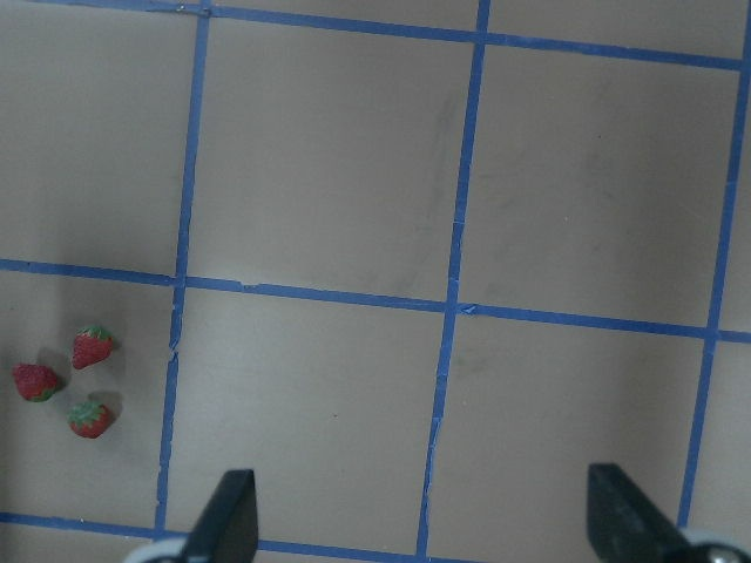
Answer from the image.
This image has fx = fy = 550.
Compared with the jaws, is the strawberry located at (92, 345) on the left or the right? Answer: Left, as far as I can tell.
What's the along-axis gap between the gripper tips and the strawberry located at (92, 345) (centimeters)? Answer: 29.8 cm ahead.
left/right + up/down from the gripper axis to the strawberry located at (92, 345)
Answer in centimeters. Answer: Shift 25.7 cm to the left and 2.7 cm down.
